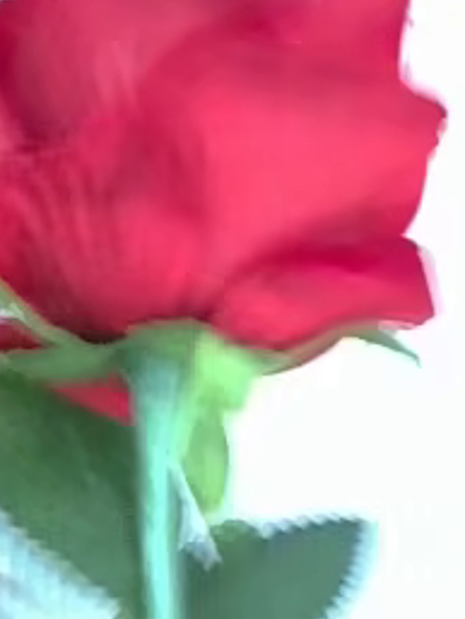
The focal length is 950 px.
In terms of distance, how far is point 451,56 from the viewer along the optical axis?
0.22 meters

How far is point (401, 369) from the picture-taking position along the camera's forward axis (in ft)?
0.74

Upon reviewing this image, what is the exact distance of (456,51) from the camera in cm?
22.0

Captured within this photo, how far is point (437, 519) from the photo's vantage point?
232mm

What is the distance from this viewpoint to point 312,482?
0.729 feet

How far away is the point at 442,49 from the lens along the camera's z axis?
219mm

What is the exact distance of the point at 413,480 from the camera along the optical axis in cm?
22.9

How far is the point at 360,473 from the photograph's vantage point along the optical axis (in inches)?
8.87

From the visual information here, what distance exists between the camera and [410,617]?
0.23 metres
